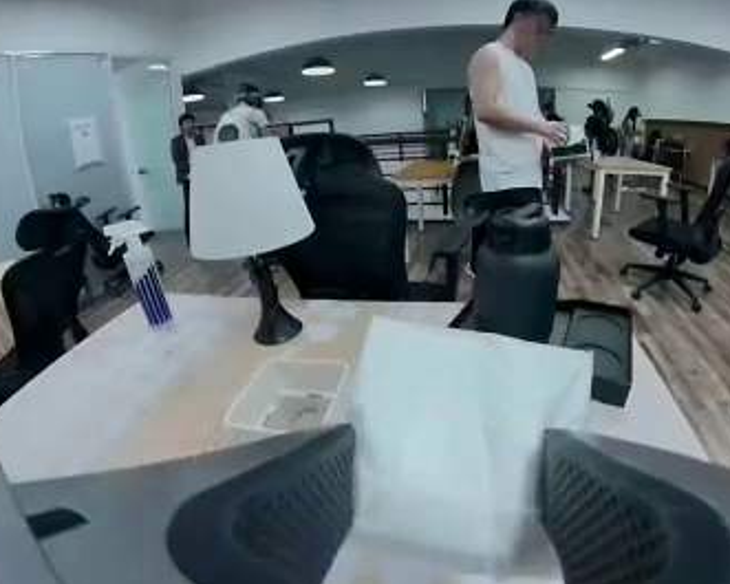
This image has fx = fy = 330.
[request] distance from camera to the spot at (x=250, y=1)?
[A] 10.2 feet
[B] 4.9 feet
[reply] A
[request] closer one? the spot at (x=320, y=65) / the spot at (x=497, y=133)
[A] the spot at (x=497, y=133)
[B] the spot at (x=320, y=65)
[reply] A
[request] Which one is more in the foreground, the spot at (x=219, y=181) or the spot at (x=609, y=459)?
[A] the spot at (x=219, y=181)
[B] the spot at (x=609, y=459)
[reply] B
[request] Distance between the spot at (x=219, y=181) and the spot at (x=250, y=1) please
[A] 13.8 feet
[B] 29.1 feet
[reply] A
[request] What's the z-distance of the spot at (x=656, y=351) from the camera?
[A] 2.4 feet
[B] 7.8 feet
[C] 4.3 feet
[D] 1.3 feet
[reply] C
[request] What's the distance from my viewpoint to the spot at (x=616, y=292)?
[A] 6.1 feet
[B] 4.2 feet
[reply] A
